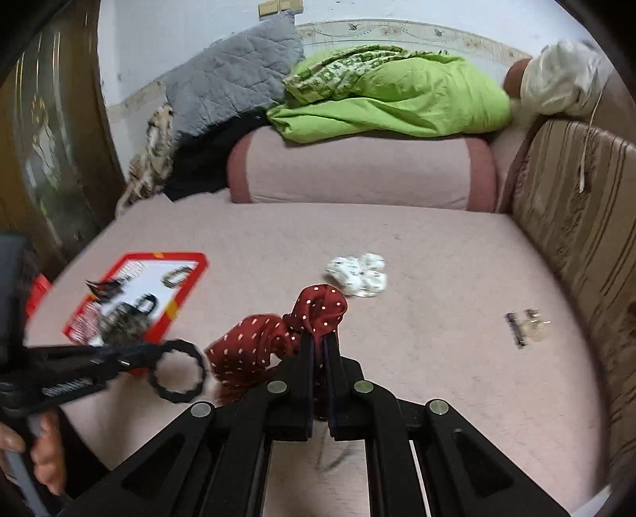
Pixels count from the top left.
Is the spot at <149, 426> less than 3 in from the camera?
no
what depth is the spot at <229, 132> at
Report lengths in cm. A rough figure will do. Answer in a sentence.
From where the picture was taken, the spot at <229, 132> is about 66 cm away.
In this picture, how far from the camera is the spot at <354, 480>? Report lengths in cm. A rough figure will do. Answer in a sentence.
Measured from the camera, the spot at <354, 480> is 17 cm away.
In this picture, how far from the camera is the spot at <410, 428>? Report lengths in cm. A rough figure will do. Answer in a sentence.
The range from the camera to the spot at <410, 428> is 6 cm.
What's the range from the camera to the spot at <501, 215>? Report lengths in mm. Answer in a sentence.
Looking through the camera, the spot at <501, 215> is about 513 mm away.
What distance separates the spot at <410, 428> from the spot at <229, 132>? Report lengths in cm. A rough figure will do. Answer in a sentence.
The distance of the spot at <410, 428> from the spot at <229, 132> is about 84 cm.
